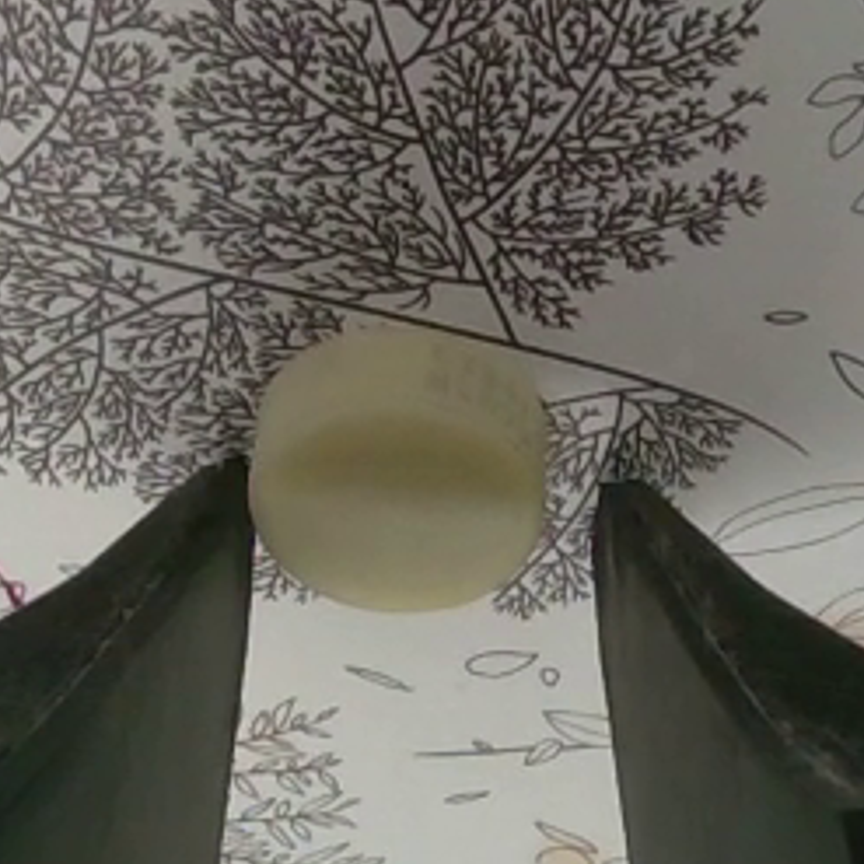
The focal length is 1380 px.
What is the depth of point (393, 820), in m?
0.187
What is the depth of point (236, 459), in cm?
14.6
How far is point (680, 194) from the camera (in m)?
0.126
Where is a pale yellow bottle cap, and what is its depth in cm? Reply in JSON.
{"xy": [404, 435], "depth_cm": 13.1}
